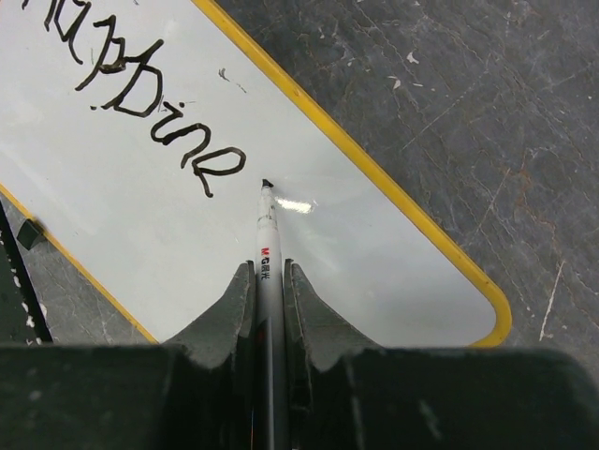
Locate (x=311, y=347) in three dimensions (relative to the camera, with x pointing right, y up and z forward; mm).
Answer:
(2, -22, 74)

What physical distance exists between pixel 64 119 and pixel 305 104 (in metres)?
0.15

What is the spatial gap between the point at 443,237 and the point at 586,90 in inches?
11.08

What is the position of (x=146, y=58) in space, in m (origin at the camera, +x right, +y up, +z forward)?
(-0.072, 0.078, 0.185)

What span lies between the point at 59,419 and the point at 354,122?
32.3 cm

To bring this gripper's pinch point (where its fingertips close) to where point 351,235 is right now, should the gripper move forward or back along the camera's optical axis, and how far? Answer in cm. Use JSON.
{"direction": "forward", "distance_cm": 3.6}

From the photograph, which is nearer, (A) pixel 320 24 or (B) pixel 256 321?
(B) pixel 256 321

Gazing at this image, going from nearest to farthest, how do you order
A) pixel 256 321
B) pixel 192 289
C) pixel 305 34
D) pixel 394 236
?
pixel 256 321, pixel 394 236, pixel 192 289, pixel 305 34

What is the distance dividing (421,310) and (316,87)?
8.28 inches

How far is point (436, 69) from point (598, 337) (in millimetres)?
260

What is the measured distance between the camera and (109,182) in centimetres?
23.1

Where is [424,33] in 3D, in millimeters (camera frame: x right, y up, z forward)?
(103, 158, 338)

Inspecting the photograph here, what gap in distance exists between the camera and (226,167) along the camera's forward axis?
195 millimetres

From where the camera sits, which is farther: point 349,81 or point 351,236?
point 349,81

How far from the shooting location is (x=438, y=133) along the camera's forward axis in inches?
13.29

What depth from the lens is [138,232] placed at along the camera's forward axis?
0.789ft

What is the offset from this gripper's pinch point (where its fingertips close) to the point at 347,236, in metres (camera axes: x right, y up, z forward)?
(0.032, 0.012, 0.037)

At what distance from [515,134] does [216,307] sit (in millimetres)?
330

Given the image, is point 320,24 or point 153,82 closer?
point 153,82

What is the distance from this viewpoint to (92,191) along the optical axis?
240mm

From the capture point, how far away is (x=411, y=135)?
33.5 centimetres

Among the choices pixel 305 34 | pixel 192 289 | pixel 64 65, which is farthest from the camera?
pixel 305 34

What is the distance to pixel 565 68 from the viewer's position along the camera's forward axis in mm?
349

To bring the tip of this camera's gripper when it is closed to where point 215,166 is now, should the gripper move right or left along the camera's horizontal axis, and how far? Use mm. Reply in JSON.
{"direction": "left", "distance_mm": 31}

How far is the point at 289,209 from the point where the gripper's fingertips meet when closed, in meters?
0.05

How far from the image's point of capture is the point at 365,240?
18.3cm

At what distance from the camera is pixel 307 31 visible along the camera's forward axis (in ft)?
1.08
